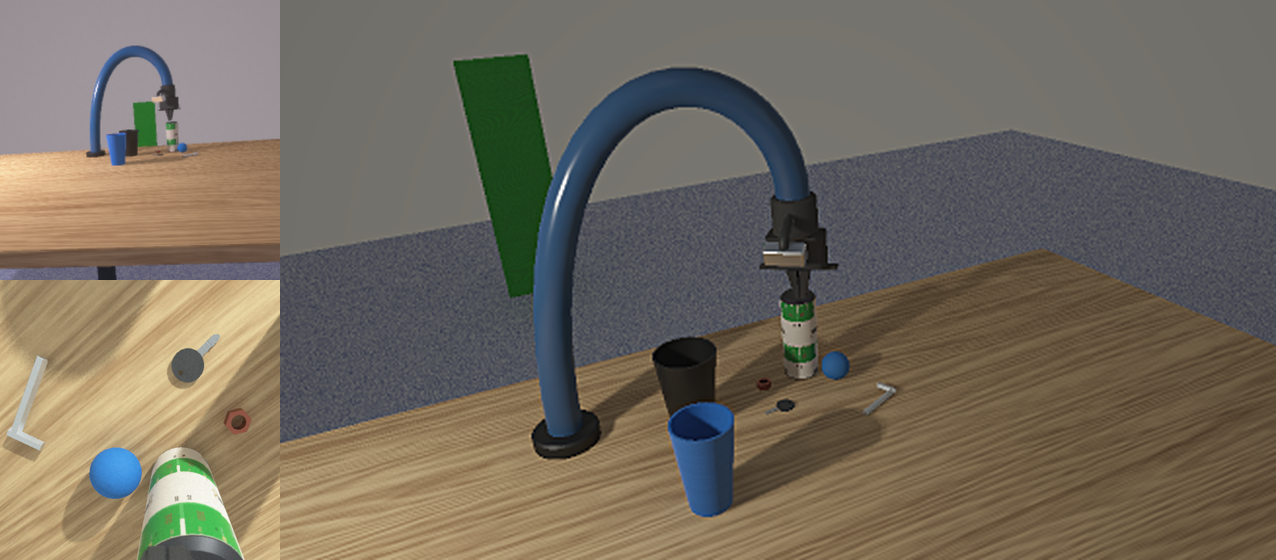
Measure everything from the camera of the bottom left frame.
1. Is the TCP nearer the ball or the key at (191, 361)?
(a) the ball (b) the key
(a)
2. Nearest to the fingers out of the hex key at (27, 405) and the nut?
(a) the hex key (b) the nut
(b)
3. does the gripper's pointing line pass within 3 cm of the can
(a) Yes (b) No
(a)
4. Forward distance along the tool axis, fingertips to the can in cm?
2 cm.
